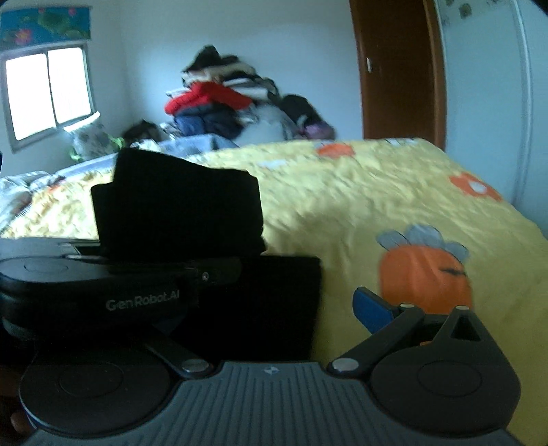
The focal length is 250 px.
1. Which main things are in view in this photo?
In view are a bed with a patterned yellow cover, clothes, a brown door, a window and a black gripper.
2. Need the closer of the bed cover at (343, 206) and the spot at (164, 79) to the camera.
The bed cover at (343, 206).
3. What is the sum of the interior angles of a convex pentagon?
The interior angles of a convex pentagon sum to 540 degrees.
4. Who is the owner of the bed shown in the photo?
The photo does not indicate who owns the bed.
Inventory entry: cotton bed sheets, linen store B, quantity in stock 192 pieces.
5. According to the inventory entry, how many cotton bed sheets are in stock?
192 pieces.
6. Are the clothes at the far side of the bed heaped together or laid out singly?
Heaped together.
